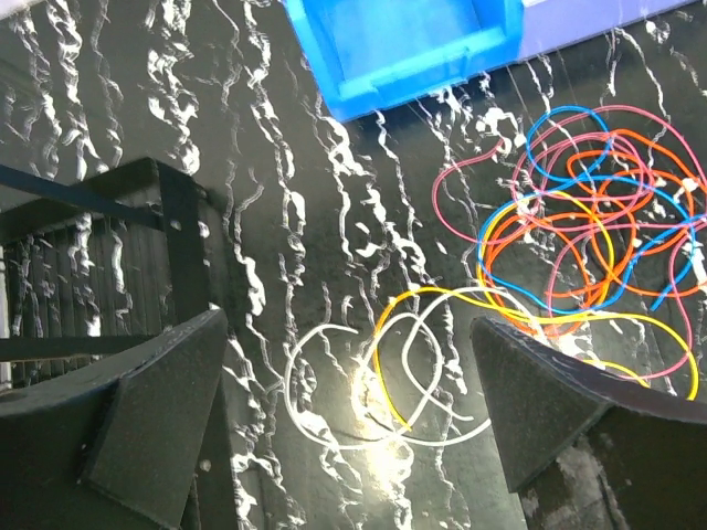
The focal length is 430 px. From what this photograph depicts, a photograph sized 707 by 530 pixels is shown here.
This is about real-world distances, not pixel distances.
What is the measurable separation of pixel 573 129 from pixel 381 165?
6.16 inches

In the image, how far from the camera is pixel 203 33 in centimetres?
44.0

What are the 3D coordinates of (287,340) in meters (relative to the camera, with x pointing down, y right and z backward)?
(0.062, -0.059, -0.375)

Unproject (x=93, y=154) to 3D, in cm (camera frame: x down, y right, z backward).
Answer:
(-12.3, -27.9, -45.5)

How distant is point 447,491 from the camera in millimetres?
329

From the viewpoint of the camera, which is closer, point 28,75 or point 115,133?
point 115,133

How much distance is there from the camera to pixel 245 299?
0.390 meters

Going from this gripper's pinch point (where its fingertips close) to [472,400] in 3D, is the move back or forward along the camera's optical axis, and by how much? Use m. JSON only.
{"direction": "forward", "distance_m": 0.184}

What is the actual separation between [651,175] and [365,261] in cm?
22.7

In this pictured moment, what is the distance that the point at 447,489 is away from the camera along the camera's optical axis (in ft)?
1.079

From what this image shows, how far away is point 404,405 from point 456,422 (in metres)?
0.042

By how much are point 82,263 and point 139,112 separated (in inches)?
6.62

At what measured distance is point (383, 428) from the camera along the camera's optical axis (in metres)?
0.346

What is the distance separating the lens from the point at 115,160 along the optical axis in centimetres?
44.6

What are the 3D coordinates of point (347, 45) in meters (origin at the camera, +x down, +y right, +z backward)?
(-0.206, -0.007, -0.394)

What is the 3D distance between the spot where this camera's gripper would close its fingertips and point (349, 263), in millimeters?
223

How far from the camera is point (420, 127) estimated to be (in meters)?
0.371

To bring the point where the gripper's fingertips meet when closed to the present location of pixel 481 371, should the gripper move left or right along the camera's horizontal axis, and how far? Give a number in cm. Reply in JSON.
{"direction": "right", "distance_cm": 4.3}

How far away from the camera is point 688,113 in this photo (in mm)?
322

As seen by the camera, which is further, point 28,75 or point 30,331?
point 28,75

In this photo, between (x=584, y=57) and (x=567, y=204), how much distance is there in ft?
0.405

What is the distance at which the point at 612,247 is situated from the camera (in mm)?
322

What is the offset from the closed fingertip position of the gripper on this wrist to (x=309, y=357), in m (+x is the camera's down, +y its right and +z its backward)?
(0.056, -0.037, -0.219)

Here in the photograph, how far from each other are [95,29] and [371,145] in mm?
358

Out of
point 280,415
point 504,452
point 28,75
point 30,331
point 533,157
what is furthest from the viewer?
point 28,75

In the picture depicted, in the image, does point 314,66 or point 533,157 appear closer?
point 314,66

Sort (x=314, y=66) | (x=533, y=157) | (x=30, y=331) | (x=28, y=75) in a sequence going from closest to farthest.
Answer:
1. (x=314, y=66)
2. (x=533, y=157)
3. (x=30, y=331)
4. (x=28, y=75)
